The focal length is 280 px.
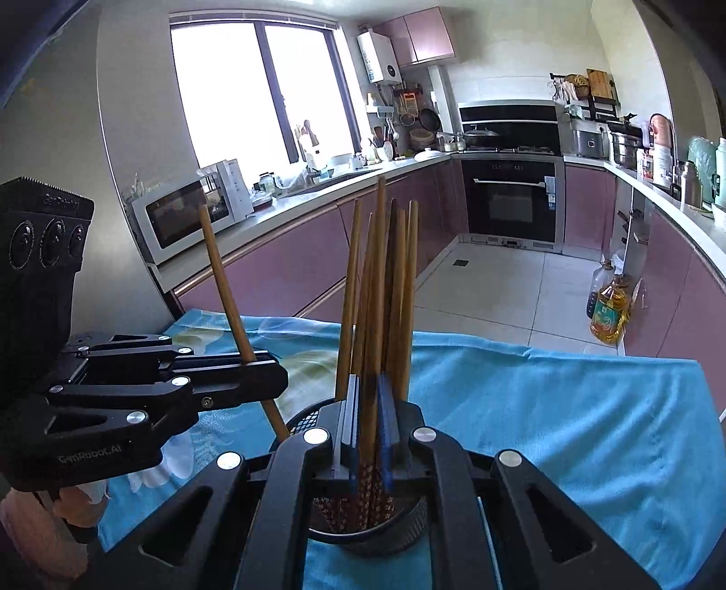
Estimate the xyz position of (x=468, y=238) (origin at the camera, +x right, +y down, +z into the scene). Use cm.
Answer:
(92.0, -66.9, 228.5)

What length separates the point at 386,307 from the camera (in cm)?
14.3

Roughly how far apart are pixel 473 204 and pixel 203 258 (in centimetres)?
208.8

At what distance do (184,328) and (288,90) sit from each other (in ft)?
6.150

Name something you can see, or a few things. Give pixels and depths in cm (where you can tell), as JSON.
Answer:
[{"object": "oil bottle", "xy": [608, 312]}, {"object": "blue floral cloth", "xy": [567, 408], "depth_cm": 19.9}, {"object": "black mesh holder", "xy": [389, 536]}]

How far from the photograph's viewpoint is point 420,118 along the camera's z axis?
218.2 cm

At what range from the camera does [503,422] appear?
21.4 cm

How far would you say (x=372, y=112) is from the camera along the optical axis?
1.891 meters

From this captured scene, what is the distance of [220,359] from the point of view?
0.120 metres

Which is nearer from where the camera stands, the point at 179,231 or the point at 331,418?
the point at 331,418

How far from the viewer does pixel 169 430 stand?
7.2 centimetres

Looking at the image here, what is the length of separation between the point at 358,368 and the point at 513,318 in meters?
1.517

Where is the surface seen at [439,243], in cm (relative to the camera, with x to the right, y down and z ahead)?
(57.5, -54.6, 204.0)

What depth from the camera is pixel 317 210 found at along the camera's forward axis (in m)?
1.035

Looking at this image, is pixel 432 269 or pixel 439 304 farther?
pixel 432 269

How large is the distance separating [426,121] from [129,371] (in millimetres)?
2924

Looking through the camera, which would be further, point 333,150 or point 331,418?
point 333,150

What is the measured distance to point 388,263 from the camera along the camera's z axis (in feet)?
0.474
